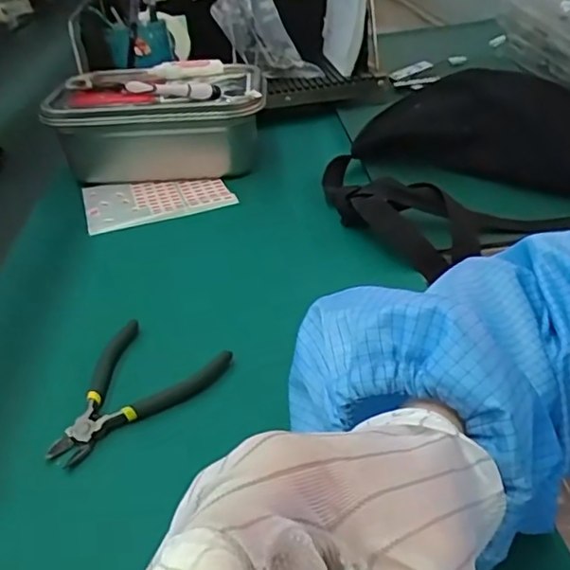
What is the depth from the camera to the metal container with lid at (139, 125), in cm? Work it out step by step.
Edge pixels: (40, 121), (266, 99)
Physical size across the view ≈ 26.3 cm
Apparent size = sqrt((266 - 40)^2 + (121 - 99)^2) = 227 px
Focal length ≈ 590 px
Depth = focal length * physical size / apparent size = 590 * 26.3 / 227 = 68.4 cm
